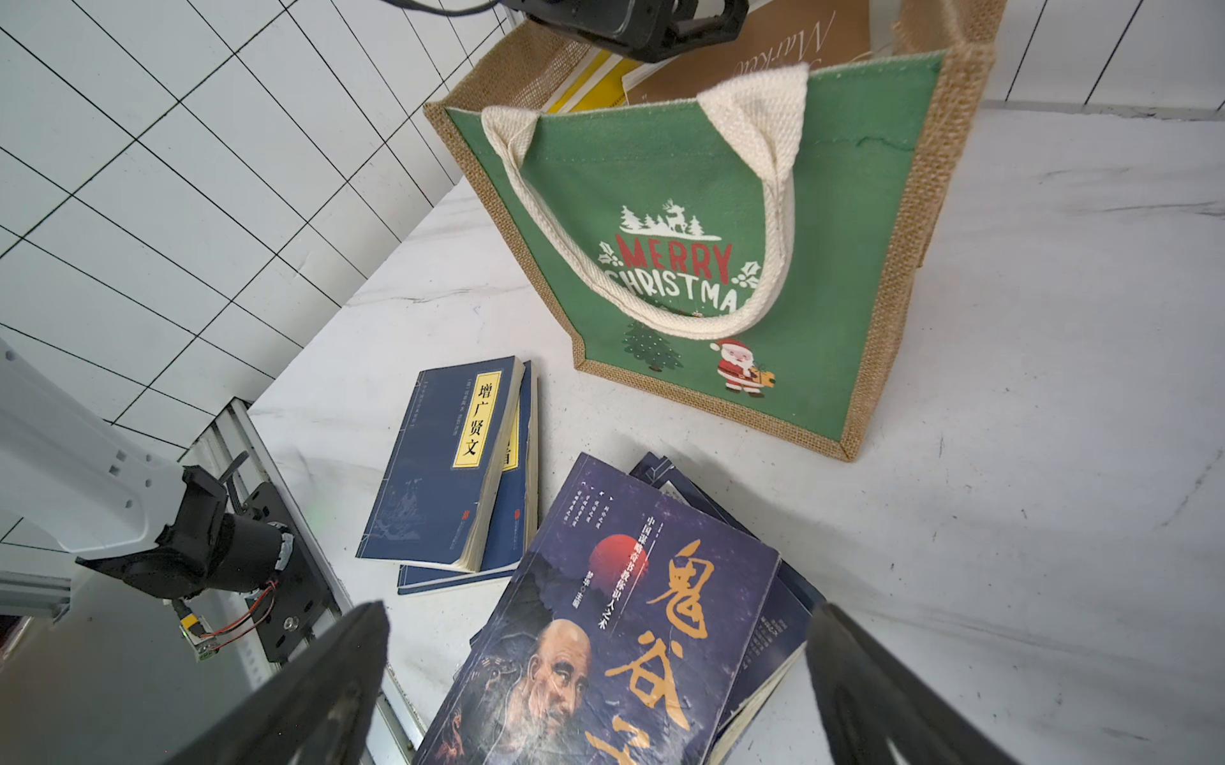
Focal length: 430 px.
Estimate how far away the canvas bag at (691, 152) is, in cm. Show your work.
True span ≈ 25.1 cm
Endpoints: (464, 78), (931, 232)
Span in the image = √((931 − 464)² + (232 − 78)²) = 492 px
Distance = focal length × true span ÷ span in the image = 430 × 25.1 ÷ 492 = 21.9 cm
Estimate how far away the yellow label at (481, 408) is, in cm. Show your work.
True span ≈ 9.0 cm
Endpoints: (465, 467), (492, 372)
Span in the image = √((492 − 465)² + (467 − 372)²) = 99 px
Distance = focal length × true span ÷ span in the image = 430 × 9.0 ÷ 99 = 39.1 cm
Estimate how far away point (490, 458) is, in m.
0.375
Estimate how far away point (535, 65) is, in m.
0.280
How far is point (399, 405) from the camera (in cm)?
50.7
